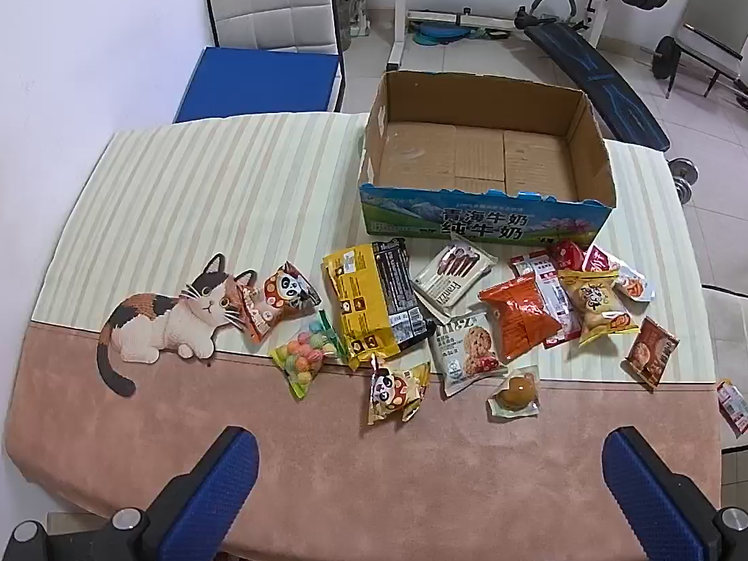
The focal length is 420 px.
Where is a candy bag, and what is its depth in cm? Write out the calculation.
Pixel: (526, 321)
Edges: (502, 283), (533, 346)
Size in the image = √((533 - 502)² + (346 - 283)²) = 70 px
Actual size ≈ 9.4 cm
Depth = focal length · actual size / size in the image = 420 · 9.4 / 70 = 56.4 cm
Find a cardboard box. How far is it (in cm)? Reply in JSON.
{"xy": [484, 157], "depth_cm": 66.7}
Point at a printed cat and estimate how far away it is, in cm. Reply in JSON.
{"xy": [149, 325], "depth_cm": 57.0}
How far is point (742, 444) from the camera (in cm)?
77.0
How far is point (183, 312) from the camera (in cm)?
58.0
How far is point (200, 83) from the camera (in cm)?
97.6
